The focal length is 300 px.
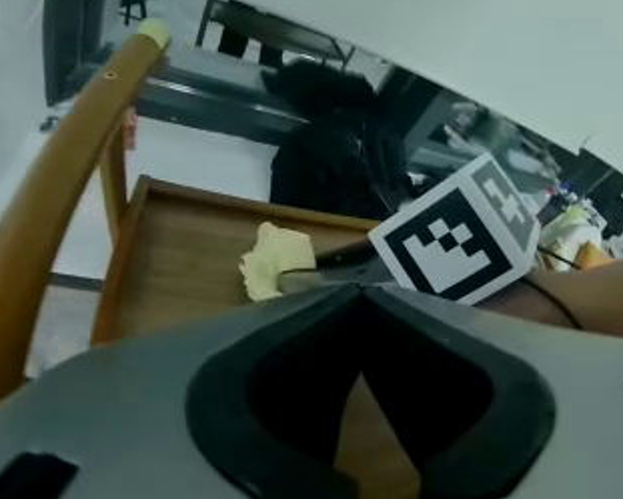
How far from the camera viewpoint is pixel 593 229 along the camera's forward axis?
3.413 ft

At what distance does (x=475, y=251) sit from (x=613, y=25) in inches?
38.80

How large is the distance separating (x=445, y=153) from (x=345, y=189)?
65.9 cm

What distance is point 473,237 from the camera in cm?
14.2

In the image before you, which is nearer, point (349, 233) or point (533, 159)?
point (349, 233)

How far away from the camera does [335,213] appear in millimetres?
684

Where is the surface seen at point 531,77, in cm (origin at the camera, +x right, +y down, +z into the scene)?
(58.2, -41.3, 57.6)

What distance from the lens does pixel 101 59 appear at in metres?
0.58

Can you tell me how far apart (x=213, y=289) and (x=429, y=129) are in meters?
0.73

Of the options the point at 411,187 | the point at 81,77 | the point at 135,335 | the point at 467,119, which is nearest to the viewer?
the point at 135,335

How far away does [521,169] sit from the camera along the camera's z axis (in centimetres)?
145.2

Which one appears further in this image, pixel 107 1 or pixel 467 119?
pixel 467 119

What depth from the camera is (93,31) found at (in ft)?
1.74

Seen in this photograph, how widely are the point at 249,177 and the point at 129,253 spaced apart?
1.567 ft

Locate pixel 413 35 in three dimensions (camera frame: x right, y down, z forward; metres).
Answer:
(0.192, -0.398, 0.452)

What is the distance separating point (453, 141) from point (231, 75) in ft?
3.40

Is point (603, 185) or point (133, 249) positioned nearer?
point (133, 249)

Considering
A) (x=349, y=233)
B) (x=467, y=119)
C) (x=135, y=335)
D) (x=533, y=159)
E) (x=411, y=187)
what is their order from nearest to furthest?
(x=135, y=335), (x=349, y=233), (x=411, y=187), (x=467, y=119), (x=533, y=159)

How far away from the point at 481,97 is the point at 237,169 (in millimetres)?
633

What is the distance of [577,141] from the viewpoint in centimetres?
88.6

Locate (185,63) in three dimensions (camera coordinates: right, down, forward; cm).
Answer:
(-39.8, -52.2, 76.0)

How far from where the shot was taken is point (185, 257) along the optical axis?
25.4 cm

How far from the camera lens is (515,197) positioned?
16.1cm
